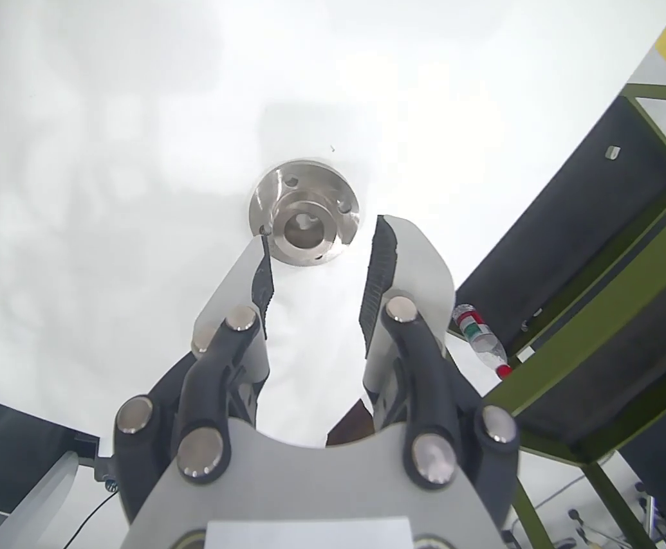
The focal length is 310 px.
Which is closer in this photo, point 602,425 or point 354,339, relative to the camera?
point 354,339

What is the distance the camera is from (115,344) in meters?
0.203

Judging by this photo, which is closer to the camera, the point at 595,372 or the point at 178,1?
the point at 178,1

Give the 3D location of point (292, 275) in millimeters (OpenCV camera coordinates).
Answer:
(-25, 0, 181)

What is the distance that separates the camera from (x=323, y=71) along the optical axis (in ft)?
0.411

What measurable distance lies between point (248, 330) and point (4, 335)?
22.5 centimetres

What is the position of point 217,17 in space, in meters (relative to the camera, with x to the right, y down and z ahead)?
(-0.048, -0.105, 0.112)

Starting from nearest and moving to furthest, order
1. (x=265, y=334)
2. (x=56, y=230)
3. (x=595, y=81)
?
(x=265, y=334)
(x=595, y=81)
(x=56, y=230)

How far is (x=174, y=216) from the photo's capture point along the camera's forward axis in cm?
15.8

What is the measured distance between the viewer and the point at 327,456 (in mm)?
62

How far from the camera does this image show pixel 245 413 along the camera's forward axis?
0.077 meters

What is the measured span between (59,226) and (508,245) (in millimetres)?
829

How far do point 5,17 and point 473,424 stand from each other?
0.732 feet

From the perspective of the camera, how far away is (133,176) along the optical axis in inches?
5.70

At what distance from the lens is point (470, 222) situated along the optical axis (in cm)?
17.0

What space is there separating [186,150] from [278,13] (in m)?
0.073

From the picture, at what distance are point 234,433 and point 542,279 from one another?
3.120 feet

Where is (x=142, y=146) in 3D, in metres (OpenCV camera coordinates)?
(-0.092, -0.061, 0.137)

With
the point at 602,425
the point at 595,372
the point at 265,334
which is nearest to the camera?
the point at 265,334

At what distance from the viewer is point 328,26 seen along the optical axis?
0.381 ft

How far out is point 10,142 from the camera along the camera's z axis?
13.1 centimetres

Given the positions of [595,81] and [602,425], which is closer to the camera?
[595,81]

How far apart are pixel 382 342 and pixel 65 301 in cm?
20.4
